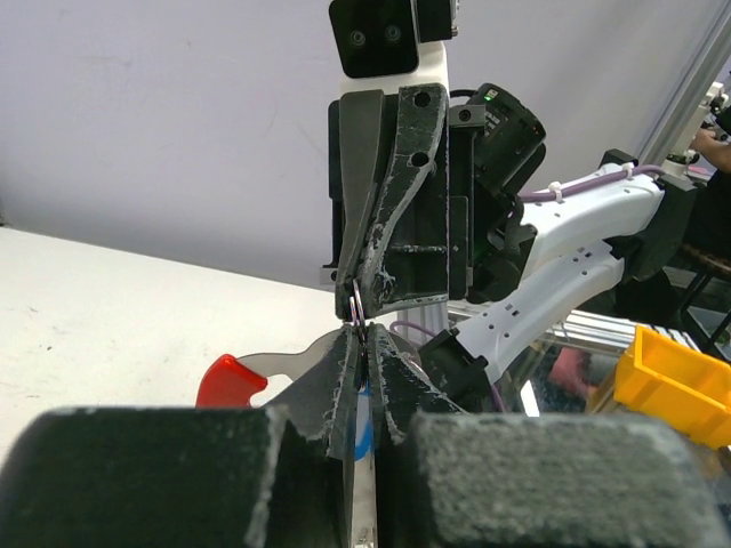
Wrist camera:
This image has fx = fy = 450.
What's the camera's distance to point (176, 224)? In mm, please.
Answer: about 759 mm
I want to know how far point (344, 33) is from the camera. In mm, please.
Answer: about 217 mm
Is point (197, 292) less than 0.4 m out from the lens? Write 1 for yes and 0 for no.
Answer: 0
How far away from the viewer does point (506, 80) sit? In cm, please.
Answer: about 60.3 cm
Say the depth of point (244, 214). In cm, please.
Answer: about 74.0 cm
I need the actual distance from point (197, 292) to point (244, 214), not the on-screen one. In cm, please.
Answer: about 15.2 cm
